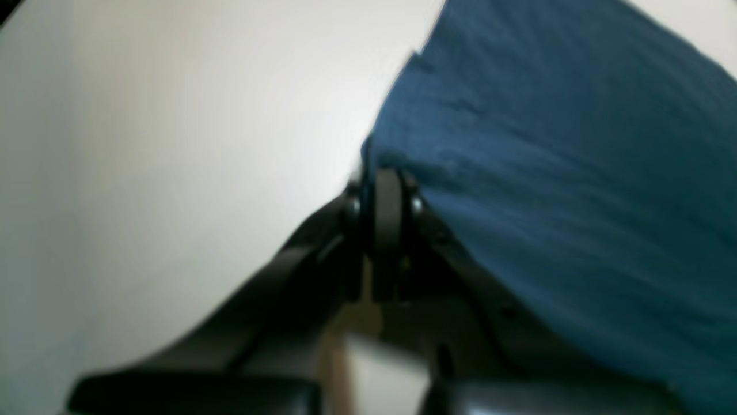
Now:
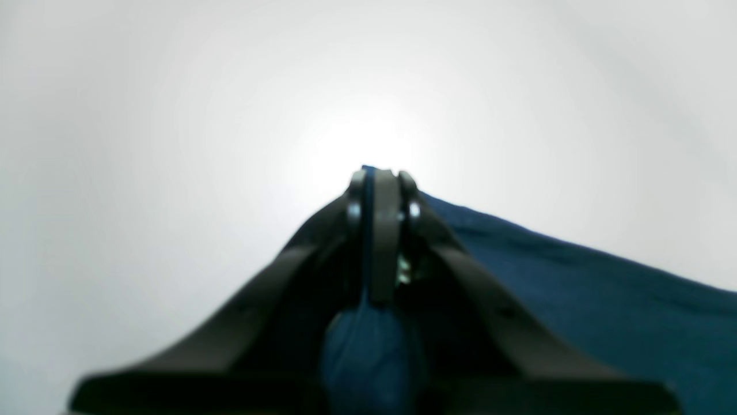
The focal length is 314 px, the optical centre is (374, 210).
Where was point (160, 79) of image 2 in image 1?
out of view
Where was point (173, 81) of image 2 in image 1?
out of view
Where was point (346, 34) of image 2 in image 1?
out of view
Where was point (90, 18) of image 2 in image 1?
out of view
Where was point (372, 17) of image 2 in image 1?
out of view
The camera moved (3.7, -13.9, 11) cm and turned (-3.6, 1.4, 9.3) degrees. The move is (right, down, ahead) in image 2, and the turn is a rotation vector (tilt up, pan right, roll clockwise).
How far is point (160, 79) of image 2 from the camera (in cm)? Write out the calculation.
Match in image 1: out of view, so can't triangulate
Depth by eye ≈ 14.5 cm
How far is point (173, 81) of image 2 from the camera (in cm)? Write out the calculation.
Match in image 1: out of view, so can't triangulate
Depth by eye ≈ 14.5 cm
